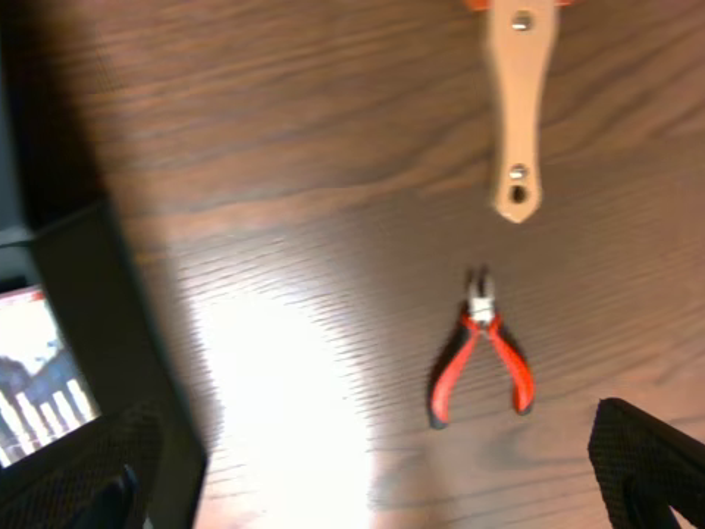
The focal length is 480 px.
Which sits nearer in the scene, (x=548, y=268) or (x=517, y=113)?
(x=517, y=113)

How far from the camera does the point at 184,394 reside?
0.298m

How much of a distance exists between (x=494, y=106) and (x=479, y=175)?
0.126 feet

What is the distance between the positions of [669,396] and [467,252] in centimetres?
20.1

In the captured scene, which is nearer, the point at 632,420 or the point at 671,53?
the point at 632,420

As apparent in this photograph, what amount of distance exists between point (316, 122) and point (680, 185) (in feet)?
0.740

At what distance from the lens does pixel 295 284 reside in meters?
0.282

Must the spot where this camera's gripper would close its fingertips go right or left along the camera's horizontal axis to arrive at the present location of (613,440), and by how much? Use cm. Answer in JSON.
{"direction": "right", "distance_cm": 4.5}

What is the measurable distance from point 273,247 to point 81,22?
14.1cm

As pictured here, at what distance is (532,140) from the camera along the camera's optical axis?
25.1 centimetres

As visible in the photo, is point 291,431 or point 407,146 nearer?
point 407,146

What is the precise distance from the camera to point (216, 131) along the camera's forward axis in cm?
24.9

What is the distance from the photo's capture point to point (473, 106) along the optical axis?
257 mm

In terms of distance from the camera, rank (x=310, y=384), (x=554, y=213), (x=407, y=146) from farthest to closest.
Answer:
(x=310, y=384) → (x=554, y=213) → (x=407, y=146)

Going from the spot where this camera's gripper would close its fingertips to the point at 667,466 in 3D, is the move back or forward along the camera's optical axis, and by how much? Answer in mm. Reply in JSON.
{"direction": "back", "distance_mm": 25}

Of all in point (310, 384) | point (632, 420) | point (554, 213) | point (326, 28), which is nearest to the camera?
point (632, 420)

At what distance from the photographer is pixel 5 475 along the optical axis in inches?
2.60

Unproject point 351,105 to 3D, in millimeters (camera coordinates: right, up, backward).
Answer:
(0, 84, -251)

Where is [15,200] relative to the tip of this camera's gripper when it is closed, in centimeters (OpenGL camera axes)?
(-13.0, 5.8, -8.7)

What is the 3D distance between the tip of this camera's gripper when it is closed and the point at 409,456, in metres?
0.259

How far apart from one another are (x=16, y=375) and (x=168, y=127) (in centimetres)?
16.9

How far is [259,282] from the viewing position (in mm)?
279

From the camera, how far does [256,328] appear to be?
28.8 cm

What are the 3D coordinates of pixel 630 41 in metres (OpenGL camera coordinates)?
(0.153, 0.123, -0.253)

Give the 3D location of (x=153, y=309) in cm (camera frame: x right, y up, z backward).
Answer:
(-11.4, -2.6, -27.8)

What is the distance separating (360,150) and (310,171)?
0.029 metres

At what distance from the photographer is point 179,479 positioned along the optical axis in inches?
10.89
